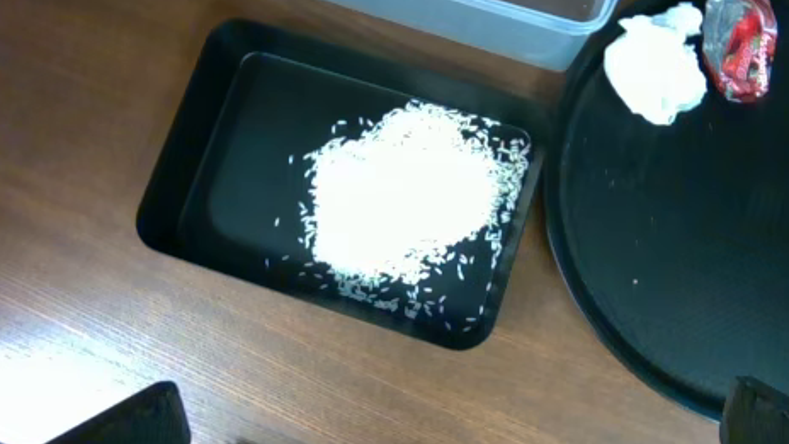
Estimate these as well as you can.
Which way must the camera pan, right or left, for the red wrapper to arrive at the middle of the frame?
right
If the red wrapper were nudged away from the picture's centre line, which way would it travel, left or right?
right
